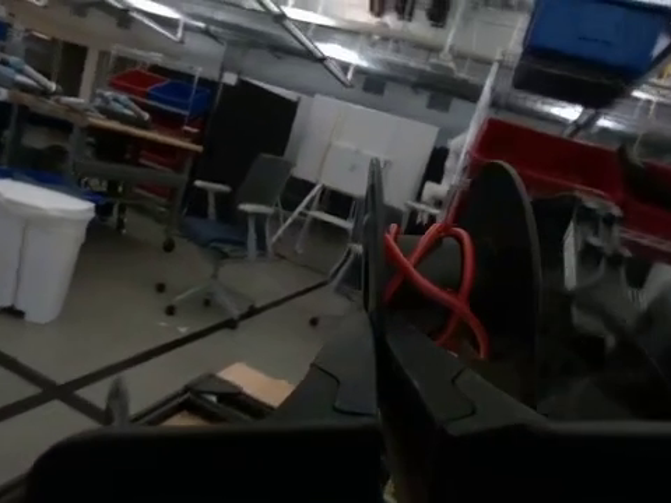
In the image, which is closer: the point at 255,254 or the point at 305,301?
the point at 255,254

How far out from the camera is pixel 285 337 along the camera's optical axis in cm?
297.2

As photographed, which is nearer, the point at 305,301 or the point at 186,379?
the point at 186,379

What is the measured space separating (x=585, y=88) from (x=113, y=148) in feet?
10.766

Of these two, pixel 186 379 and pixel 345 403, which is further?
pixel 186 379

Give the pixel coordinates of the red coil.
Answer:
[432, 281]

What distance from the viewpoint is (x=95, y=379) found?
190.3cm

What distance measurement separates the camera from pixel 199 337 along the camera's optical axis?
258.5cm

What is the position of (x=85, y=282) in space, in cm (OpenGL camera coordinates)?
(-154.9, -19.6, -279.6)

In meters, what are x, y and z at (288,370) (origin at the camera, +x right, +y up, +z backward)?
(-0.262, -0.668, -2.522)

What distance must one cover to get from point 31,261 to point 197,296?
1.155 meters

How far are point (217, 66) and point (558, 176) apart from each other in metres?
4.784

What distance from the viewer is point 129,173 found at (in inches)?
133.31

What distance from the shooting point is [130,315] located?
259.0cm

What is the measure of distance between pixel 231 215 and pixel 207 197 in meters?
0.226

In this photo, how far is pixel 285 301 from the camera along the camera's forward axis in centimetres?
366.1

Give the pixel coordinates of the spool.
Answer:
[373, 266]

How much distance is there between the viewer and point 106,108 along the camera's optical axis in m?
3.478

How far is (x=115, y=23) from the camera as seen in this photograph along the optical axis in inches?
215.54
